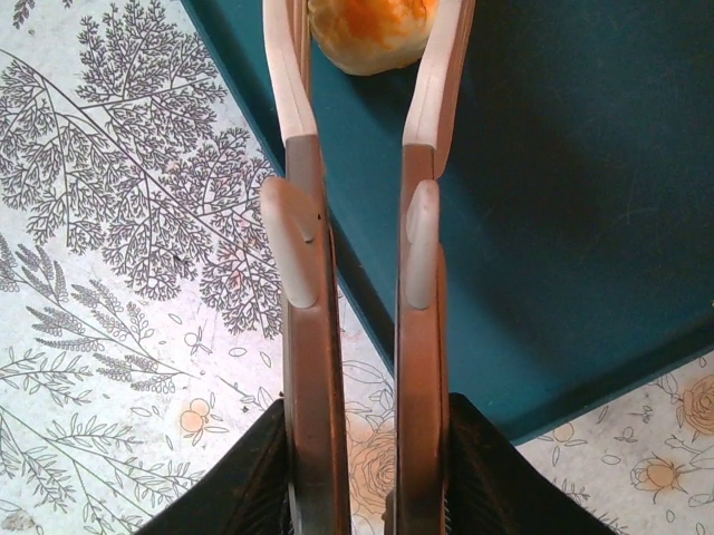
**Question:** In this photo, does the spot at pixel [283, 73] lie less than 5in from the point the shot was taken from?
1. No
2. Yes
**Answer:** 2

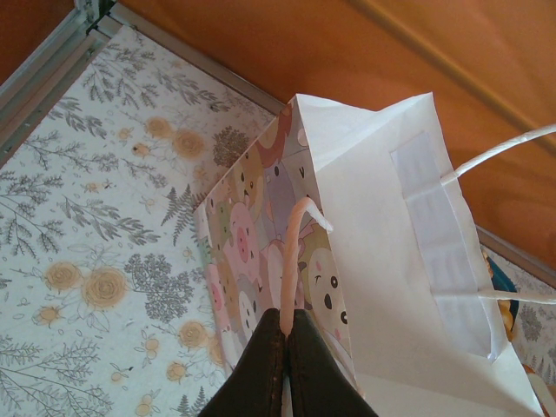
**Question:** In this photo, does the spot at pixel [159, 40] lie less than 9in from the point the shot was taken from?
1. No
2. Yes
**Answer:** 1

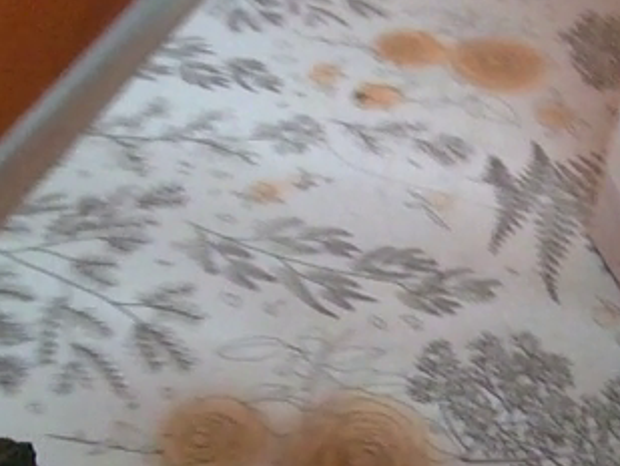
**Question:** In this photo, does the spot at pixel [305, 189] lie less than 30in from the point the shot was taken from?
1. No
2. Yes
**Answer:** 2

